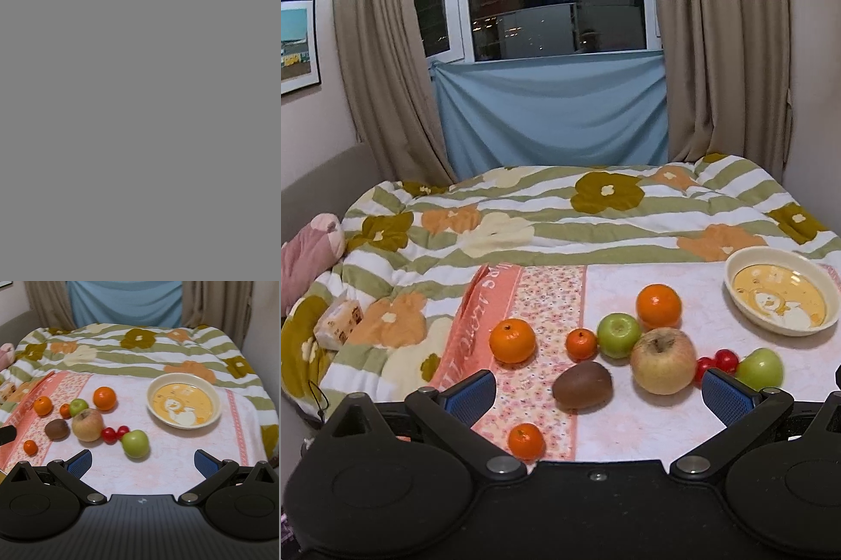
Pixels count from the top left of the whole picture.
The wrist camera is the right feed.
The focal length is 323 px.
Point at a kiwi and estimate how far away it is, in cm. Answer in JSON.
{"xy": [583, 385], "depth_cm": 33.0}
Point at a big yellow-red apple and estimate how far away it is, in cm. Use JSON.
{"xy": [663, 361], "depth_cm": 31.5}
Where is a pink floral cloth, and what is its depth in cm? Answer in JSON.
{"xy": [647, 422], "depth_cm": 32.4}
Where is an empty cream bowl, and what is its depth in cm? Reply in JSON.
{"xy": [738, 263], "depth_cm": 49.0}
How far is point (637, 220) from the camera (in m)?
0.990
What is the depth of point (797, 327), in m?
0.397
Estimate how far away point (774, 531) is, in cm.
3.8
